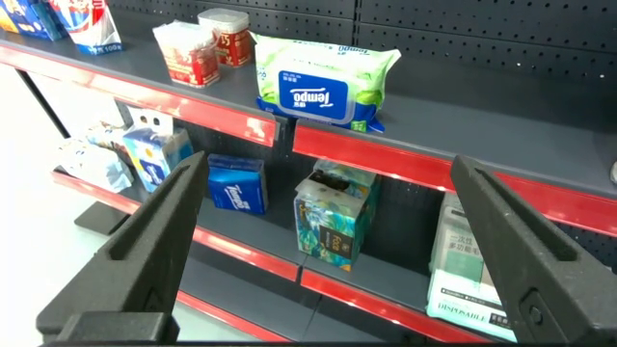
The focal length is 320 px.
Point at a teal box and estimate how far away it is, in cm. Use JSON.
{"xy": [157, 150], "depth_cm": 70.4}
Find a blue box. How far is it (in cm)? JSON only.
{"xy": [236, 178], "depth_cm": 72.2}
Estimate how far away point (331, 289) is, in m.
0.672
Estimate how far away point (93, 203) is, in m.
1.347
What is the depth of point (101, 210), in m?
1.317
